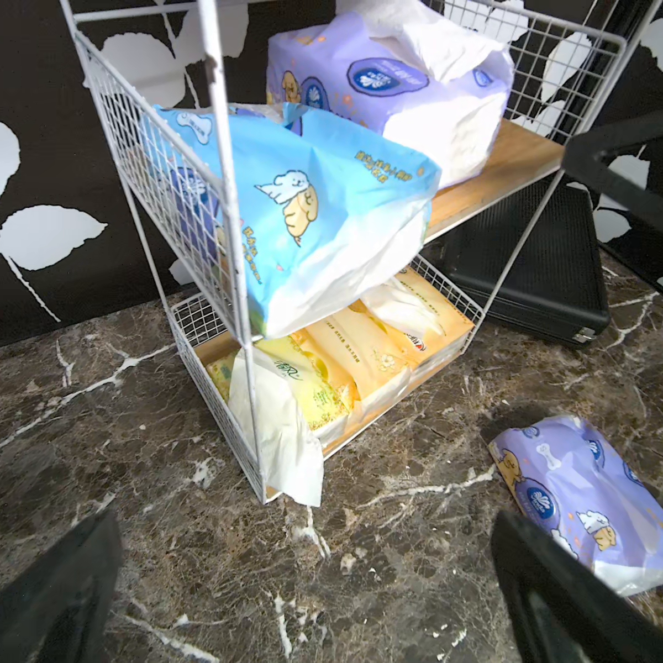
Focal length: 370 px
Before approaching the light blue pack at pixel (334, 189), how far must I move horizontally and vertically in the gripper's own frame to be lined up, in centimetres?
0.9 cm to the right, 6.4 cm up
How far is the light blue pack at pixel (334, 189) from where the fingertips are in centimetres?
11.8 cm
